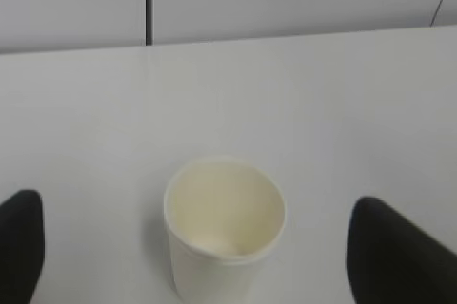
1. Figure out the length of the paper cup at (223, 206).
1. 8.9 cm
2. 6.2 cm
1.
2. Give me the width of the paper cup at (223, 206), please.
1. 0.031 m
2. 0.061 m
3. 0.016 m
2.
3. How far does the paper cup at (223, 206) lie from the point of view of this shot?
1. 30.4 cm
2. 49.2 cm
1.
